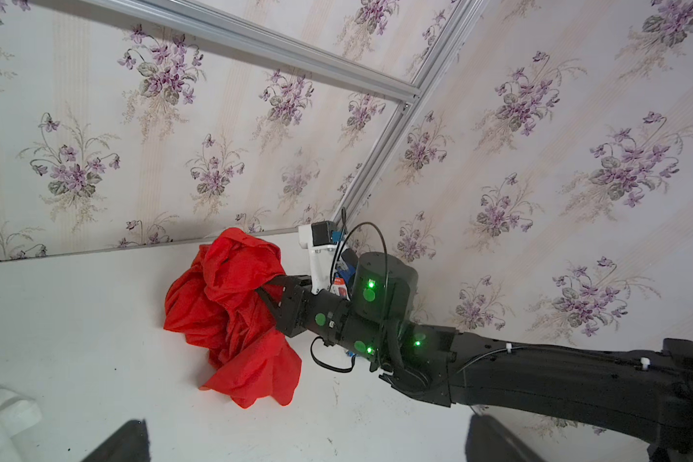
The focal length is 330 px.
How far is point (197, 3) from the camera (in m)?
0.417
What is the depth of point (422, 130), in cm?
81.3
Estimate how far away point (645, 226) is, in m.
0.558
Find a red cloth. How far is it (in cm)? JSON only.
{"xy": [241, 273], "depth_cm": 45.4}
